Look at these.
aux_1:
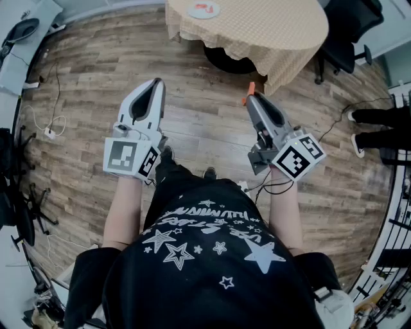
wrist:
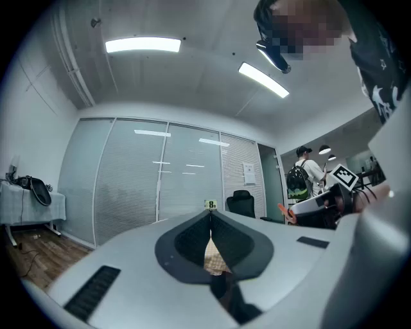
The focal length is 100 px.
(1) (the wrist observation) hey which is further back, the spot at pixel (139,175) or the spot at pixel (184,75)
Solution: spot at pixel (184,75)
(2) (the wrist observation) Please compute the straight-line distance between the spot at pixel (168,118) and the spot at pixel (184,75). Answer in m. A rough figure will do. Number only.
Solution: 1.2
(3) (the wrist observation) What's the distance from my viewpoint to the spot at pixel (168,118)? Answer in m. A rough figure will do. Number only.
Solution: 1.8
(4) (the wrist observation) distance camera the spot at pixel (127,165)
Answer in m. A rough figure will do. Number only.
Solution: 1.3
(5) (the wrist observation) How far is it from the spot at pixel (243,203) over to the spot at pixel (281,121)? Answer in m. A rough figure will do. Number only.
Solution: 3.0
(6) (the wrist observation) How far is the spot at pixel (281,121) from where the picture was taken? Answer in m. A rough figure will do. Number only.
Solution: 2.7
